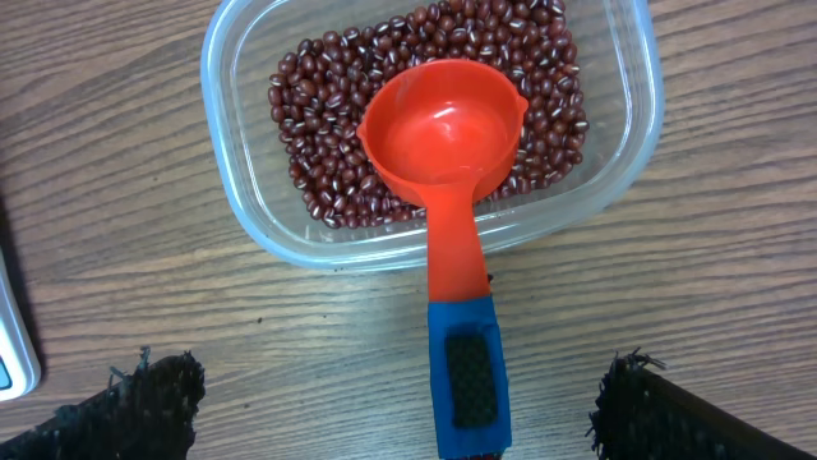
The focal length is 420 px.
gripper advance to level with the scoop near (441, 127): 0.115 m
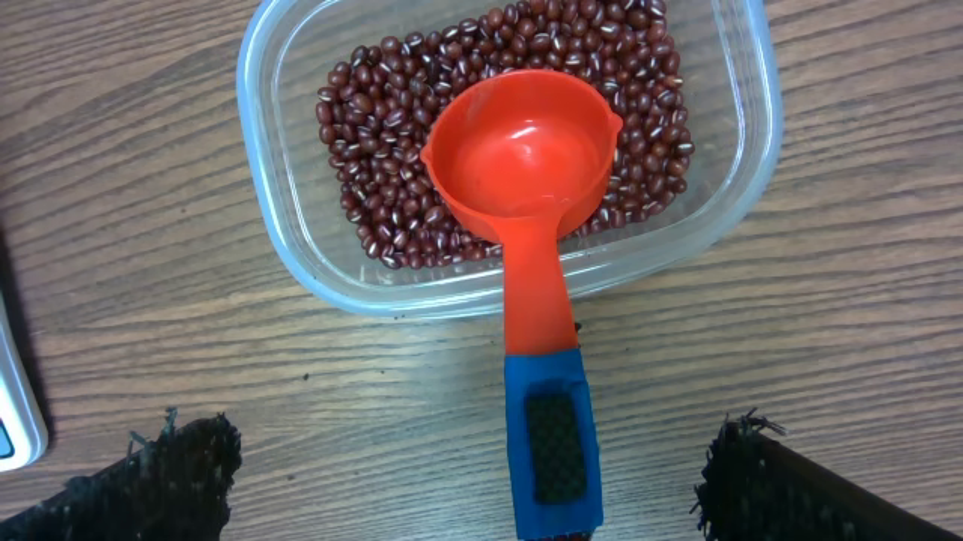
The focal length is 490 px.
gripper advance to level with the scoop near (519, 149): 0.115 m
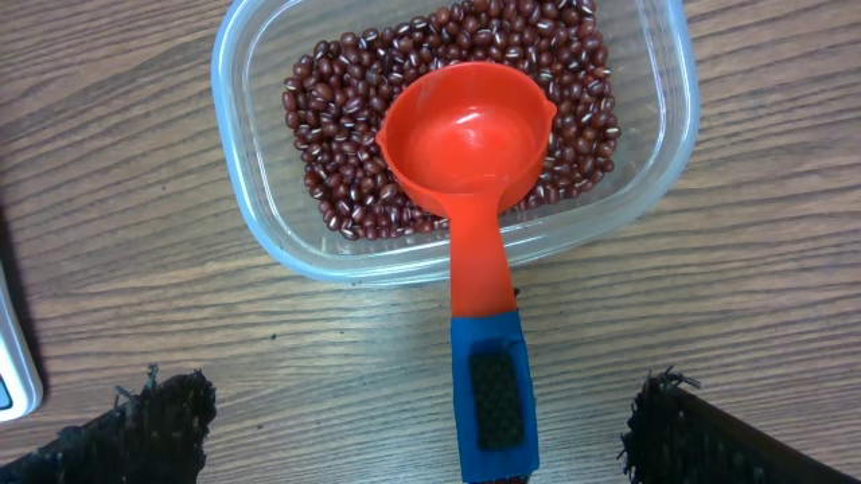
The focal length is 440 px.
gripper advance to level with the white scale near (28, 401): 0.109 m
